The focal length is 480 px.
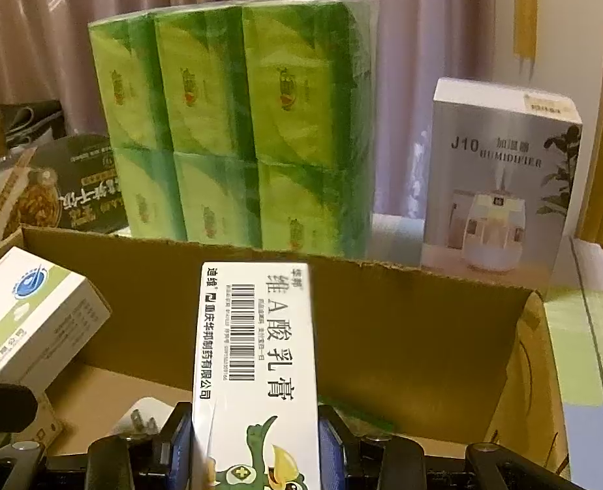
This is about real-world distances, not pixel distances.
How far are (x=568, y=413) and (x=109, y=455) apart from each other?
0.343 m

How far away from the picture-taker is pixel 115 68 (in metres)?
0.410

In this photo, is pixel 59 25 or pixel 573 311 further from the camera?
pixel 59 25

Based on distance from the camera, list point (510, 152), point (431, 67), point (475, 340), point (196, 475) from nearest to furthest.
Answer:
point (196, 475)
point (475, 340)
point (510, 152)
point (431, 67)

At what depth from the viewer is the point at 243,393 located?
120 mm

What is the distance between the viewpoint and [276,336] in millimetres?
132

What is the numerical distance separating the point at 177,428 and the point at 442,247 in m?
0.382

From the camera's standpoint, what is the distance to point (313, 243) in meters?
0.417

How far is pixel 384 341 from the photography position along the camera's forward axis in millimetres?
268

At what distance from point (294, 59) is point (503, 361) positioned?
0.821 ft

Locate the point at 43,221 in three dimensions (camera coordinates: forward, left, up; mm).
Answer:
(512, 298, 33)

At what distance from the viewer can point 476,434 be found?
0.283 metres

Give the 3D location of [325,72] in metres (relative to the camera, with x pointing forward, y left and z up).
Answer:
(0.344, -0.019, 0.127)

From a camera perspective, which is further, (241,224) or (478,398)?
(241,224)

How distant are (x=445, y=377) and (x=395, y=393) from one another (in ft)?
0.112

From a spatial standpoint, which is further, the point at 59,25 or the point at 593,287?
the point at 59,25

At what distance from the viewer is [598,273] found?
19.04 inches

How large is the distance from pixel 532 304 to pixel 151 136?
353mm

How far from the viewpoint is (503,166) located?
39.3cm

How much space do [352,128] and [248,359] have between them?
0.895 ft

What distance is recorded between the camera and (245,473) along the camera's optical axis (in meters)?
0.106

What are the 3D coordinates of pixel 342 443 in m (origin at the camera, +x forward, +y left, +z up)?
(0.095, -0.009, -0.041)

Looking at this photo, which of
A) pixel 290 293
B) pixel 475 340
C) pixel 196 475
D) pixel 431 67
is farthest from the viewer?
pixel 431 67
